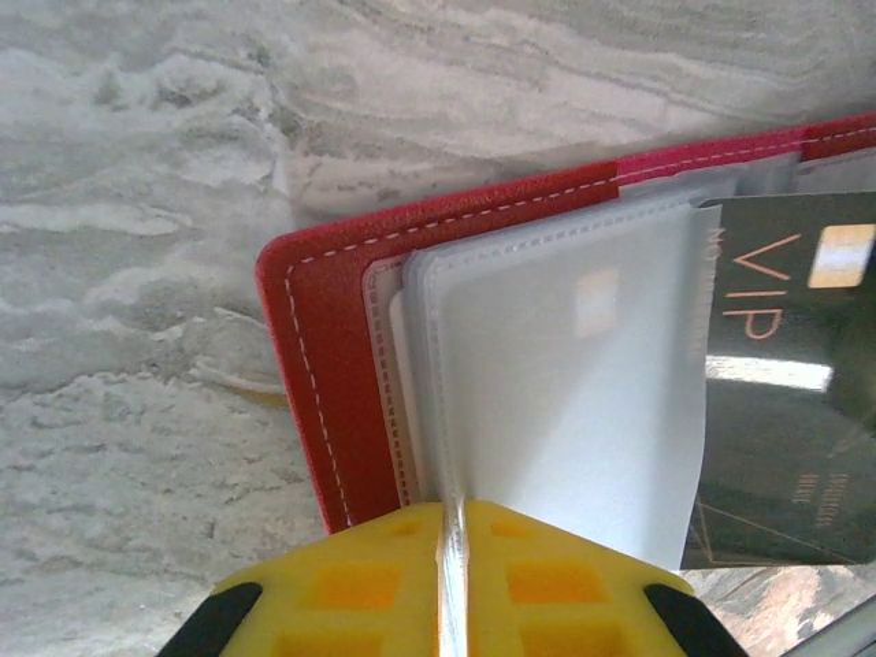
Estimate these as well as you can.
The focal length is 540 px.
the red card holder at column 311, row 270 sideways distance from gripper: left: 1.8 centimetres
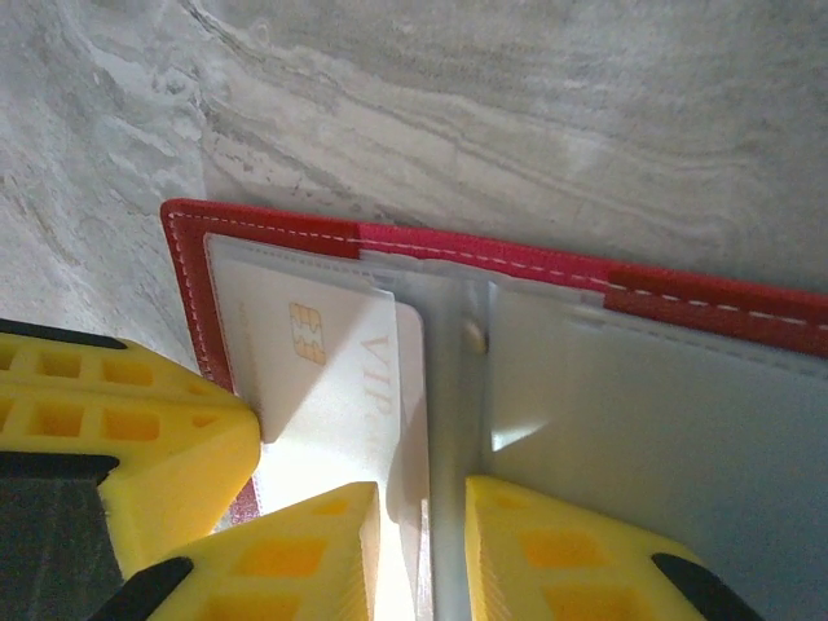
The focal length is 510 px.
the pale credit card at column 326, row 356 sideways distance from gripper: left: 1.8 centimetres
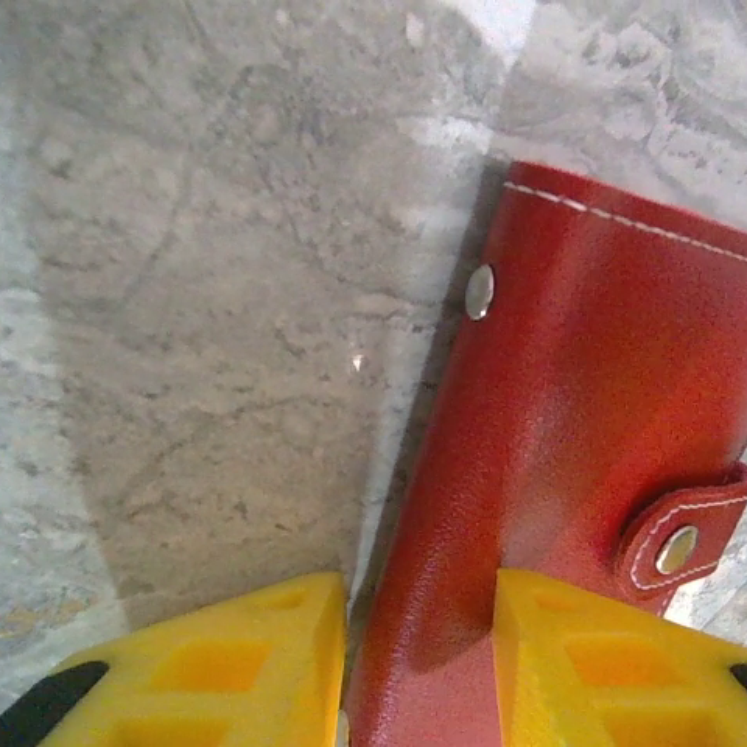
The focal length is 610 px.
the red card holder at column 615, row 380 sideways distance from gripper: right: 2.6 centimetres
